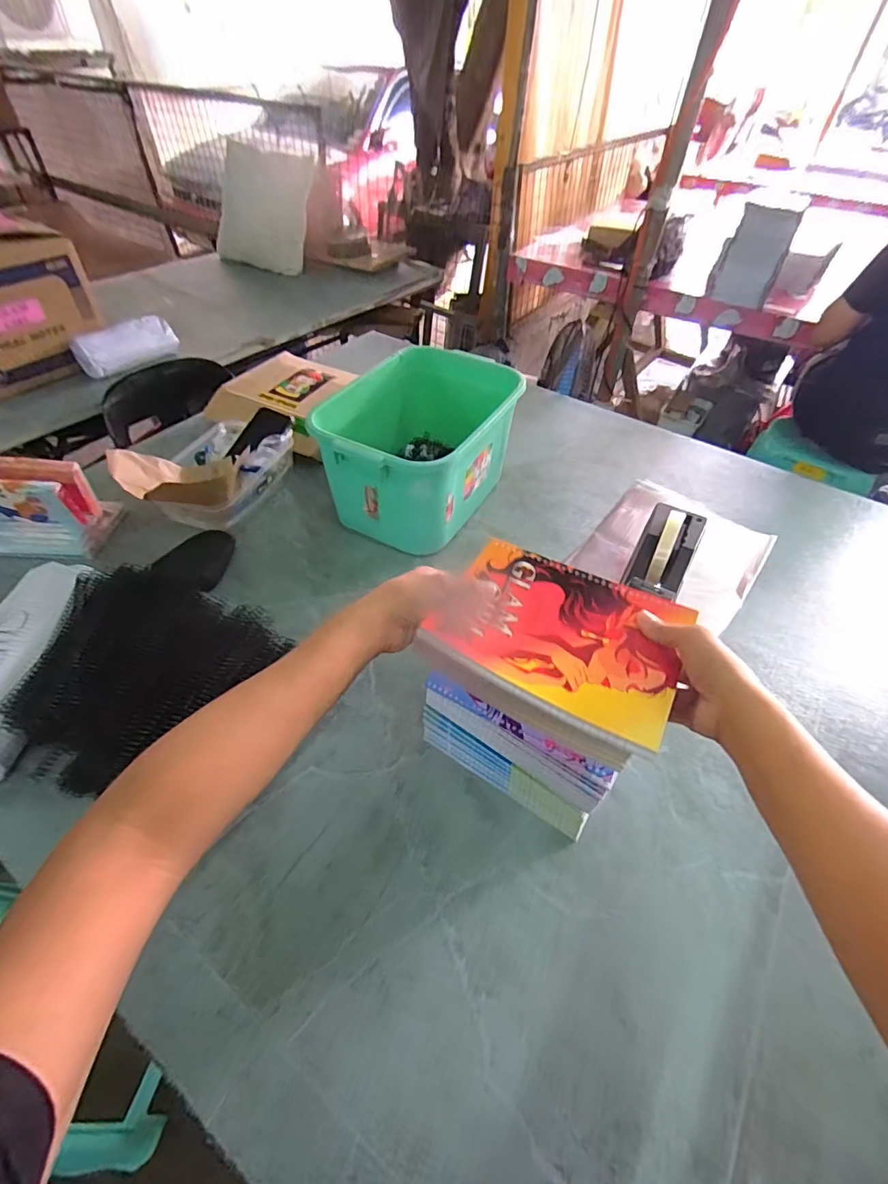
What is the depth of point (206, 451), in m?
0.80
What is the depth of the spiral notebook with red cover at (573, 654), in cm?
41.1
